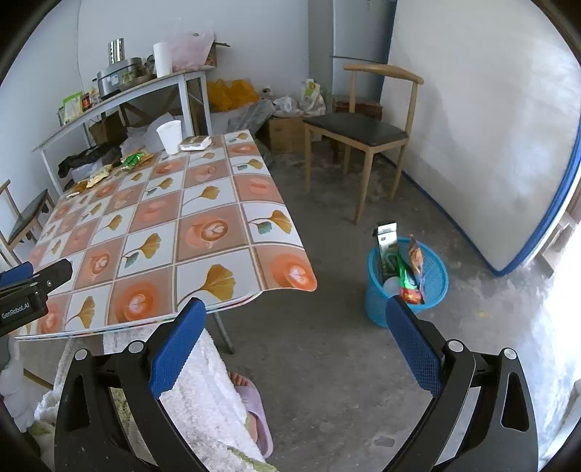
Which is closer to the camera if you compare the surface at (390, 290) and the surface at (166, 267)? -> the surface at (166, 267)
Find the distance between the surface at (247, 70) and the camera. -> 1591mm
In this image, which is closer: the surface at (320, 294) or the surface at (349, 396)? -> the surface at (349, 396)
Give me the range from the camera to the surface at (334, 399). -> 503mm
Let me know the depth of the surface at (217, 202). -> 325mm
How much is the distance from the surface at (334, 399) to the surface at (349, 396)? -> 41mm
